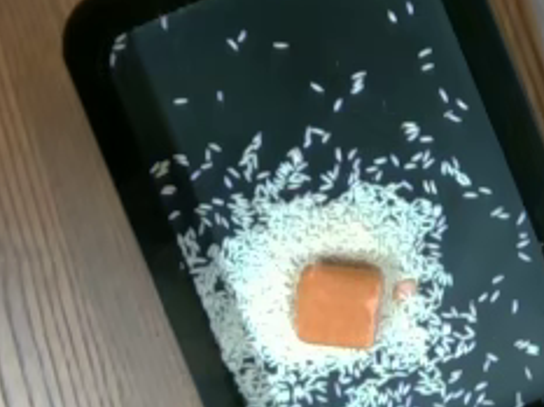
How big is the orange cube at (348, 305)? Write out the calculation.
Actual span ≈ 3.8 cm
Edges: (298, 300), (379, 309)
Span in pixels = √((379 − 298)² + (309 − 300)²) = 81 px
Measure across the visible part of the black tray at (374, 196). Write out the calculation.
Actual span ≈ 20.0 cm
Edges: (157, 284), (536, 131)
Span in pixels = √((536 − 157)² + (284 − 131)²) = 409 px
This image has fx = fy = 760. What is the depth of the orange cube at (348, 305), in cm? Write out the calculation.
Depth = focal length × actual span / span in pixels = 760 × 3.8 / 81 = 35.7 cm
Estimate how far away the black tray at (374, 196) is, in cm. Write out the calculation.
Depth = focal length × actual span / span in pixels = 760 × 20.0 / 409 = 37.2 cm
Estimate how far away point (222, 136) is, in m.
0.382
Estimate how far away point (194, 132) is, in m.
0.383
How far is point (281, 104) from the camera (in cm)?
37.9
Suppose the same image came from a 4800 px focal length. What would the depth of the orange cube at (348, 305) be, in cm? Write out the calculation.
Depth = focal length × actual span / span in pixels = 4800 × 3.8 / 81 = 225.2 cm
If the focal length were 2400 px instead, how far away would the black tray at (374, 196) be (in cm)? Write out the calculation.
Depth = focal length × actual span / span in pixels = 2400 × 20.0 / 409 = 117.4 cm
